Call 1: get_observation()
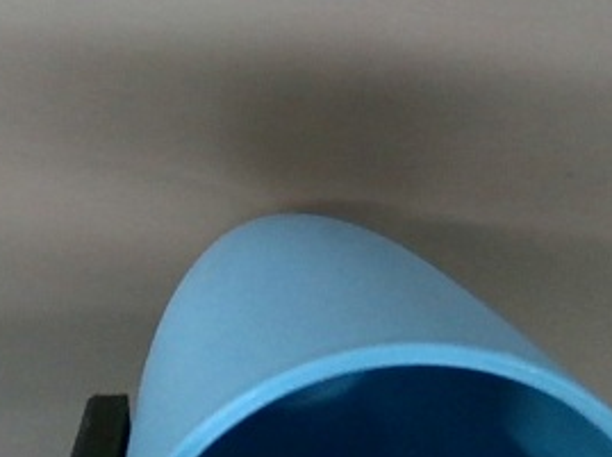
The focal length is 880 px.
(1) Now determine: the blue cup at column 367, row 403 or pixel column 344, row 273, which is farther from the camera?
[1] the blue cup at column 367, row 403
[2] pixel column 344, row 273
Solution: 1
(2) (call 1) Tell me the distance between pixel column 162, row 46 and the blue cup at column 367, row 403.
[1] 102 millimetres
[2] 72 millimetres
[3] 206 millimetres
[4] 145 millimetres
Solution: 1
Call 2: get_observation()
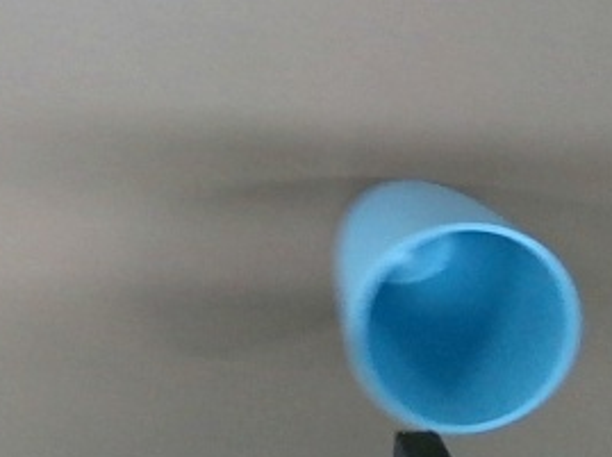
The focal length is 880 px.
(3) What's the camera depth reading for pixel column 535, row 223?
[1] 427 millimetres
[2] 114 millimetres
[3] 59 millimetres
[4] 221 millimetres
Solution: 1
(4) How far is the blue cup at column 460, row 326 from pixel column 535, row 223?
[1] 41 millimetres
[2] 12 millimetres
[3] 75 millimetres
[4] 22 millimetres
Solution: 3
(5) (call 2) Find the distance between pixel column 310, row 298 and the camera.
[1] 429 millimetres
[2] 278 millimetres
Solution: 1
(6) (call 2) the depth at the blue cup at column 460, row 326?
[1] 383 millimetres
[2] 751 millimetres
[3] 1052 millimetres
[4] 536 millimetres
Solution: 1
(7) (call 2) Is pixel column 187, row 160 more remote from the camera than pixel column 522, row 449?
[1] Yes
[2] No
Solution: 2
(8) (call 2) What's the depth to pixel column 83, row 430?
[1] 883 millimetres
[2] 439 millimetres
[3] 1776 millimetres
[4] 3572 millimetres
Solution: 2
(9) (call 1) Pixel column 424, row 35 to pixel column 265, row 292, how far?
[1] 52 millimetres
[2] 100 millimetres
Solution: 2
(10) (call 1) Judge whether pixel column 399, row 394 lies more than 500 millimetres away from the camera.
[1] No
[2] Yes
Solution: 1
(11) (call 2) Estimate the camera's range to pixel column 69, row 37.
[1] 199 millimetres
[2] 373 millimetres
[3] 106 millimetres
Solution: 2
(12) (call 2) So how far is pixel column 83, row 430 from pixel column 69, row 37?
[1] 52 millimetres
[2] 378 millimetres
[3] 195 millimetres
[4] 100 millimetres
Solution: 3
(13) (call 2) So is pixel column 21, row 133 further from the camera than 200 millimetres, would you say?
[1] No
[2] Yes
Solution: 2
